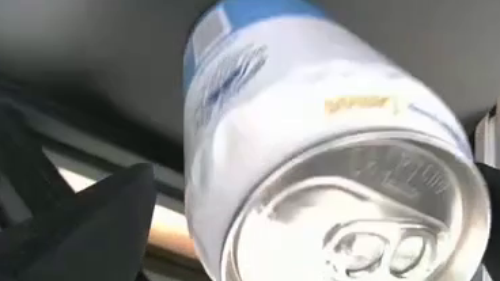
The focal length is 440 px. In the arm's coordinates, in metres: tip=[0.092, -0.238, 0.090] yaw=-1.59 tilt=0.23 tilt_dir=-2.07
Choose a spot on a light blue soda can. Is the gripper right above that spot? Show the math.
Light blue soda can: pixel (321, 204)
Spot straight below the gripper: (303, 184)
Gap right in the picture ≈ -0.004 m
Gap up in the picture ≈ 0.012 m (measured in the arm's xy plane; from this camera angle, the point appears below the landing spot)
Picture right, in the arm's axes = (cos(yaw), sin(yaw)) = (cos(-1.59), sin(-1.59)) = (-0.019, -1.000)
Picture up, in the arm's axes = (-sin(yaw), cos(yaw)) = (1.000, -0.019)
Move = gap right × picture right + gap up × picture up = -0.004 × (-0.019, -1.000) + 0.012 × (1.000, -0.019) = (0.012, 0.004) m
Target = tip + move = (0.092, -0.238) + (0.012, 0.004) = (0.104, -0.234) m
Length of the move = √(0.012² + 0.004²) = 0.013 m
Lined up (within 0.02 m)? 0.013 < 0.02, so yes
